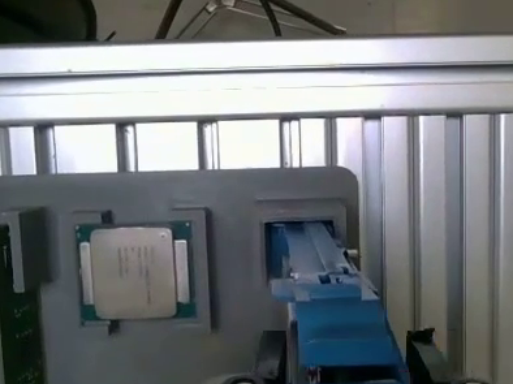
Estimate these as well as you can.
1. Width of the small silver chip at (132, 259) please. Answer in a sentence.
Width-wise, the small silver chip at (132, 259) comes in at 3.8 cm.
